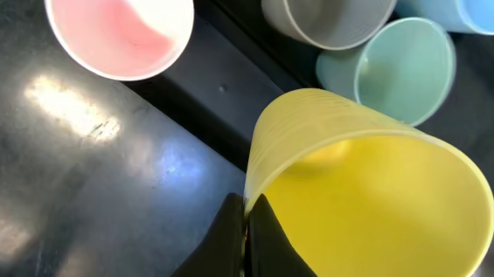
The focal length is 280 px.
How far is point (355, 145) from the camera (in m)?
0.15
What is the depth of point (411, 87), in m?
0.23
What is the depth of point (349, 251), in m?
0.12
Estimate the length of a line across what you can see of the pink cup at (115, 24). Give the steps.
Real span ≈ 7.4 cm
Endpoints: (50, 24), (192, 24)
Span in the image = 192 - 50 = 142 px
